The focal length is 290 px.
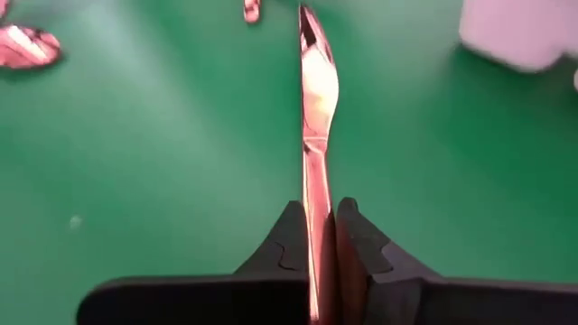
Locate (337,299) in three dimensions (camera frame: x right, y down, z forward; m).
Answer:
(0.012, 0.036, 0.077)

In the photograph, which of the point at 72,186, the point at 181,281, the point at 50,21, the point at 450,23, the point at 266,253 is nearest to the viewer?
the point at 181,281

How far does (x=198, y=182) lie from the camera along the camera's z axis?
10.9 cm

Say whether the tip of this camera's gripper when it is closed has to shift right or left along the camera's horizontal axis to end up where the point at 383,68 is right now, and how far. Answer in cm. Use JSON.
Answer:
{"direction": "right", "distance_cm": 3.0}

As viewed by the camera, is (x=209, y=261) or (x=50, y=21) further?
(x=50, y=21)

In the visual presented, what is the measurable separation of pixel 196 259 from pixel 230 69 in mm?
86

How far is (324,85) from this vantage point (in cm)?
12.3

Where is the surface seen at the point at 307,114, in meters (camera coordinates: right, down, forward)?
(0.007, -0.020, 0.117)

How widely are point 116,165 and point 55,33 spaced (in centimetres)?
11.0

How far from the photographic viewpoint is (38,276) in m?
0.098

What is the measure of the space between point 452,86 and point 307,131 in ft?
0.202

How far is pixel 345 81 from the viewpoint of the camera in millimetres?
124

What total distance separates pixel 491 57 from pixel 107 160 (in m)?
0.166

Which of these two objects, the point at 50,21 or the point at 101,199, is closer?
the point at 101,199

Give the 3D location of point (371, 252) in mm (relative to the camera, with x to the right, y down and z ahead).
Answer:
(19, 21, 68)

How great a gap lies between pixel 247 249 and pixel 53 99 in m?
0.124

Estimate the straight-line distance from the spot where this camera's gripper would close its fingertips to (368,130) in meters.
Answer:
0.037

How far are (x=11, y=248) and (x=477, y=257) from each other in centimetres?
15.6

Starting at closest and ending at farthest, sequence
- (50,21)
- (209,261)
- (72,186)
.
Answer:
(209,261)
(72,186)
(50,21)

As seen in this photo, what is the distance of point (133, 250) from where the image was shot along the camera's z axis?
9.8 cm

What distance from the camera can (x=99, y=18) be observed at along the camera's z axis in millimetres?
168

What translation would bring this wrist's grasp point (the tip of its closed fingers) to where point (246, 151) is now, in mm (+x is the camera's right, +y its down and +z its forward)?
(-28, -23, 4)

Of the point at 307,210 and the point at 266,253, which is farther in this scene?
the point at 307,210

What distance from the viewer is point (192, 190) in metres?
0.107

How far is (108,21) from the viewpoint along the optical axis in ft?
0.545

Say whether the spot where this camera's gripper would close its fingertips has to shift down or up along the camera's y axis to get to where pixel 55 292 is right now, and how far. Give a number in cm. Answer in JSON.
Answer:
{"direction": "down", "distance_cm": 2.4}

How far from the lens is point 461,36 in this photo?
0.130 meters
